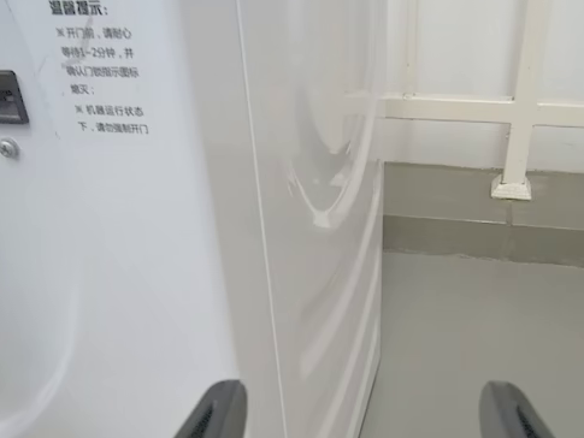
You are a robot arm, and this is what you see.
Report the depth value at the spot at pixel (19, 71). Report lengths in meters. Roughly 0.274 m
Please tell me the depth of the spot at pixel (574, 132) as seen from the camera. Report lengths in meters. Roughly 1.232 m
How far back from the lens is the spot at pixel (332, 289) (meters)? Roughly 0.480 m
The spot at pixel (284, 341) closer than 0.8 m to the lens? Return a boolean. True
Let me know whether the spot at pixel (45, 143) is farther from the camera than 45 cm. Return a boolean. False
